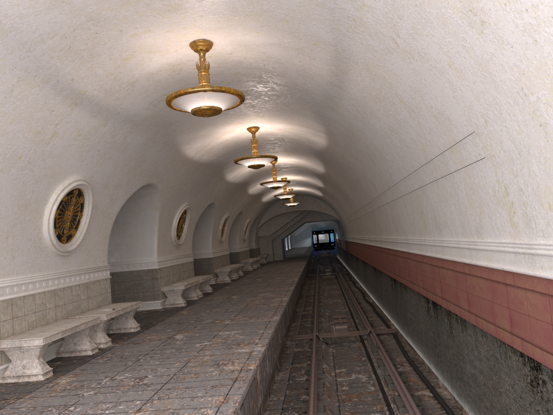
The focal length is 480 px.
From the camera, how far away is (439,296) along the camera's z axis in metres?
6.74

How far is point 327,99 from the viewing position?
757 cm

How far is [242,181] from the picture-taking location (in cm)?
1762

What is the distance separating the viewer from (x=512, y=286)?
4.08m

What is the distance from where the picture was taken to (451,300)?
613 cm

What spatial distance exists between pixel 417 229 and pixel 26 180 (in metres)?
5.76

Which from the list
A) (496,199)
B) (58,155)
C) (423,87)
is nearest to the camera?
(496,199)

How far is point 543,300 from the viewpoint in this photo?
139 inches

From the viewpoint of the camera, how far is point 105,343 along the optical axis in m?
7.39

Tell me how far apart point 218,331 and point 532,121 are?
6008mm

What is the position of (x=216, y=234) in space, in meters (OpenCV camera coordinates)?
(-2.31, 1.05, 18.40)

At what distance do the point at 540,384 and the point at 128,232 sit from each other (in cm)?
976

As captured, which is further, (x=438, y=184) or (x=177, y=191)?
(x=177, y=191)

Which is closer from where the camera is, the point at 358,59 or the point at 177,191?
the point at 358,59

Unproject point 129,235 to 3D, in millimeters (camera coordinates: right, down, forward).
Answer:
(-3615, 697, 11765)

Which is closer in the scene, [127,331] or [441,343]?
[441,343]

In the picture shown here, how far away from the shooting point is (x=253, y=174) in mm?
17407

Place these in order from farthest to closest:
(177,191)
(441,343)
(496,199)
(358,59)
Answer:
(177,191) > (441,343) > (358,59) > (496,199)

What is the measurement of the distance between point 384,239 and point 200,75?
23.3 feet

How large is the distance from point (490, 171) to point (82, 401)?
4.40m

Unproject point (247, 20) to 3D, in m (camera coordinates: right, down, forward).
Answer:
(-0.34, -2.14, 5.49)

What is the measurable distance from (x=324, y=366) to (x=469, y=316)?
4167 mm

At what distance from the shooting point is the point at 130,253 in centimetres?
1178
